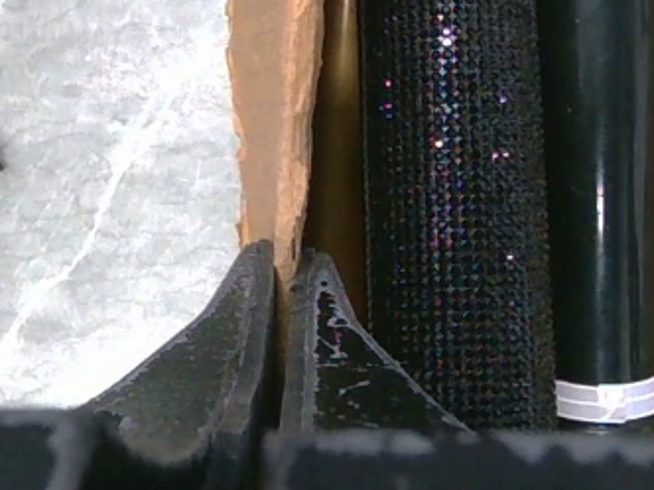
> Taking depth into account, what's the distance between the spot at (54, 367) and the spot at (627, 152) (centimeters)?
21.1 centimeters
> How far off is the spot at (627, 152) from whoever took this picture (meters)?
0.194 meters
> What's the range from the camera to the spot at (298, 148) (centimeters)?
13.4 centimeters
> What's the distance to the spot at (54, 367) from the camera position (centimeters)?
30.8 centimeters
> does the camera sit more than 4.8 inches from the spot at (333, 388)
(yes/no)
No
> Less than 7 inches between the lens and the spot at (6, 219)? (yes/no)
No
